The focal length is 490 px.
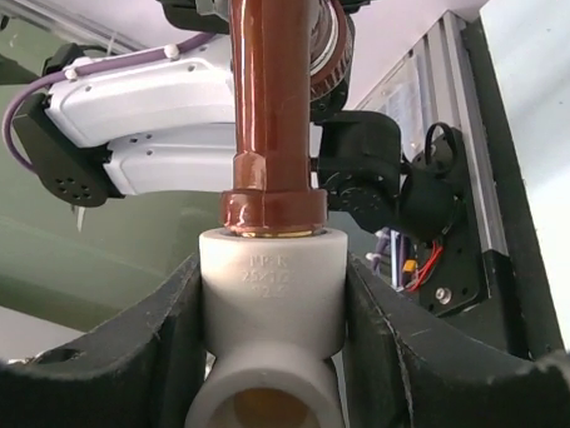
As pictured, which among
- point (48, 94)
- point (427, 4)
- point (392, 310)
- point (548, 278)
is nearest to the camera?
point (392, 310)

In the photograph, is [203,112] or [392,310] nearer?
[392,310]

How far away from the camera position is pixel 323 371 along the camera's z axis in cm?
10.2

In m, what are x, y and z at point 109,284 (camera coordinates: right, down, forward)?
(-0.418, 0.168, 1.167)

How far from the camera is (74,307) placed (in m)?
1.148

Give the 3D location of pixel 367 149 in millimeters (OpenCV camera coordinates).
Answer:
(67, -52, 397)

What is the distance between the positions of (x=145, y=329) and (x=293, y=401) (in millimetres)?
37

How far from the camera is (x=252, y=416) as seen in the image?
10.2cm

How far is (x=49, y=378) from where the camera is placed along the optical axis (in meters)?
0.042

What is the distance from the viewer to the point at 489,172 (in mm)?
446

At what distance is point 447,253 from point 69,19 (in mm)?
590

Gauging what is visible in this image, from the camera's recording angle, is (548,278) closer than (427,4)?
Yes

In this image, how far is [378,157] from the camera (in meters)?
0.396

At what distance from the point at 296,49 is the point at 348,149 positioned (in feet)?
0.961

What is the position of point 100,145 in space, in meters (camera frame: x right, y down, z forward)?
(-0.160, -0.059, 0.423)

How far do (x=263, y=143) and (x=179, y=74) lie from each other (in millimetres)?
256

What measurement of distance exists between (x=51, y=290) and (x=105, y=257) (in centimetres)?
14.1

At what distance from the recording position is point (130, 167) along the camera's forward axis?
430 mm

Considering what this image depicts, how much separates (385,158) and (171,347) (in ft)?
1.123

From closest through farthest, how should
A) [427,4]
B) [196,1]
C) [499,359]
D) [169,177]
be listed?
[499,359], [196,1], [169,177], [427,4]

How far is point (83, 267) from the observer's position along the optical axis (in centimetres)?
114.4

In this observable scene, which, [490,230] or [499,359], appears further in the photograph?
[490,230]

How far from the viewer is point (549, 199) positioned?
1.230 feet
